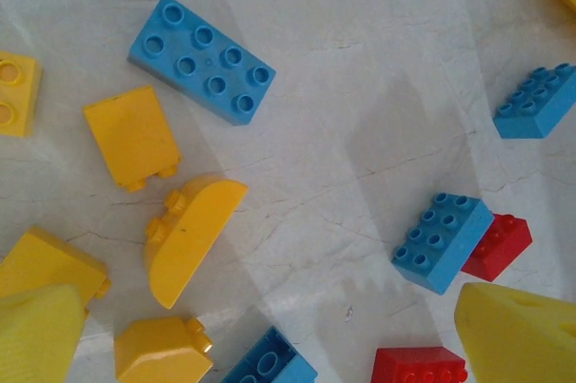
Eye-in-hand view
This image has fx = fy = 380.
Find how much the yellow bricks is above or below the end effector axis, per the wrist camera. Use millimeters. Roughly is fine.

10 mm up

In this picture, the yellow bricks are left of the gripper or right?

left

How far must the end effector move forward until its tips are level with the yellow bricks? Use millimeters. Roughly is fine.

86 mm

